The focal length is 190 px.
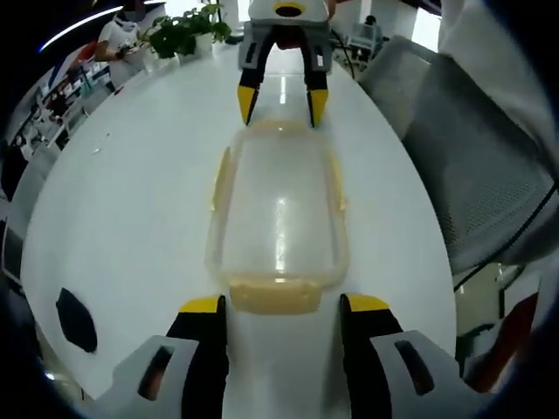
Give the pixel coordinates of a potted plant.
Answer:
(188, 30)

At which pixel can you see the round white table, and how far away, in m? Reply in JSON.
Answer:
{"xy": [131, 218], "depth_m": 0.156}

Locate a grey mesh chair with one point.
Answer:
(472, 175)

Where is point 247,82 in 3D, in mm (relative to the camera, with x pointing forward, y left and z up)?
(172, 42, 145)

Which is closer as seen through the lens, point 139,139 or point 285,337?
point 285,337

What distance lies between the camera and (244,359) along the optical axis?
0.329 feet

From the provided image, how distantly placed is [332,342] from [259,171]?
16.8 centimetres

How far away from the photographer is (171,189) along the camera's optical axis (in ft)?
0.571

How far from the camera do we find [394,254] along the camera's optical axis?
14.1 centimetres

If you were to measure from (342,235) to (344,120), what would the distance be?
0.594 ft

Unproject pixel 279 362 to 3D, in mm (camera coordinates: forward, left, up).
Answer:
(100, 3, -110)

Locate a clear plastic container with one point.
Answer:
(279, 209)

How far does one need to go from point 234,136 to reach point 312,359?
245mm

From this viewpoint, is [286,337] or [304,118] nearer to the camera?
[286,337]

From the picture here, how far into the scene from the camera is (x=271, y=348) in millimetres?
106

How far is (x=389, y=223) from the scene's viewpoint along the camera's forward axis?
15.7 cm

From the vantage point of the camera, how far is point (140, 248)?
0.140 meters

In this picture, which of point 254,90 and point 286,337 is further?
point 254,90

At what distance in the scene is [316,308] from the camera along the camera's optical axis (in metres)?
0.121

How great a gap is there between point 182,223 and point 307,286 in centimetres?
12.4

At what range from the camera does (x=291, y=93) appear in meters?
0.279
